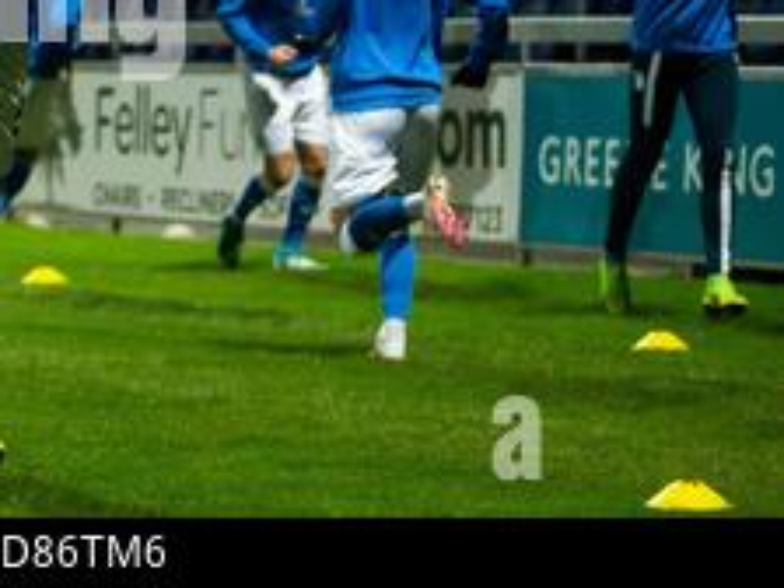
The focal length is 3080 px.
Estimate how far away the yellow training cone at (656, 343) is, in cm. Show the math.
Edges: (631, 344), (689, 346)
True span ≈ 24.7 cm
Apparent span = sqrt((689 - 631)^2 + (346 - 344)^2) = 58 px
Depth = focal length * true span / apparent span = 3080 * 24.7 / 58 = 1311.7 cm
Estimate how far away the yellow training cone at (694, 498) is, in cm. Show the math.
Edges: (645, 502), (730, 502)
True span ≈ 23.0 cm
Apparent span = 730 - 645 = 85 px
Depth = focal length * true span / apparent span = 3080 * 23.0 / 85 = 833.4 cm
